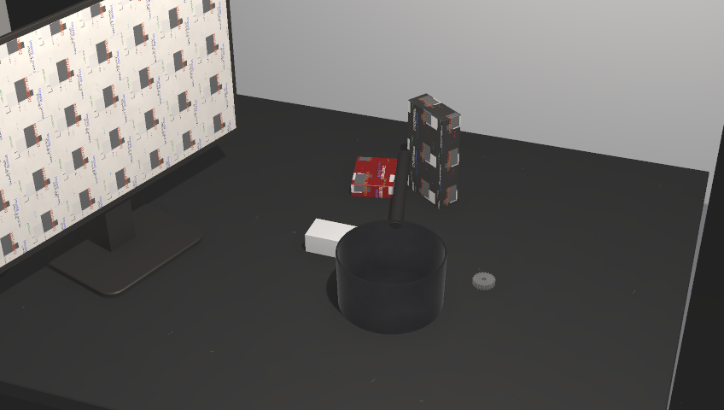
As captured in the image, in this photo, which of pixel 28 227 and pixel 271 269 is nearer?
pixel 28 227

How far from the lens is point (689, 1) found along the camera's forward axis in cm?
207.6

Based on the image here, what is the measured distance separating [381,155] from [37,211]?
692 millimetres

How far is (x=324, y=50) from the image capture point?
239.1cm

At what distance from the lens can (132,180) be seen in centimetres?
185.8

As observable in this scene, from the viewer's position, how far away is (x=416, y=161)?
2014 millimetres

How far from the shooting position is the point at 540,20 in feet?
7.19

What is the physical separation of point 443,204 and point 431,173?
6.1 cm

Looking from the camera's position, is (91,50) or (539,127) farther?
(539,127)

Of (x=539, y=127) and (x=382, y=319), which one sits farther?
(x=539, y=127)

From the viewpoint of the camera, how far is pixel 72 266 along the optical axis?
6.092ft

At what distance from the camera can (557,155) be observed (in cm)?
215.3

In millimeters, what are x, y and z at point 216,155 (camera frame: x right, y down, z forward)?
(-276, -95, 2163)

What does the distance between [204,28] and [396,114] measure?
64.4 cm

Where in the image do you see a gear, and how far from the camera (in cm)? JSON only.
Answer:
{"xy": [483, 281], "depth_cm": 181.8}

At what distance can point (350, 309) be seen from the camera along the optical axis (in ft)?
5.69

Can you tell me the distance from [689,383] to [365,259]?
1237 millimetres

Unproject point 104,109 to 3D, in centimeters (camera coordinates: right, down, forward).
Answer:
(-39.5, -14.6, 175.4)
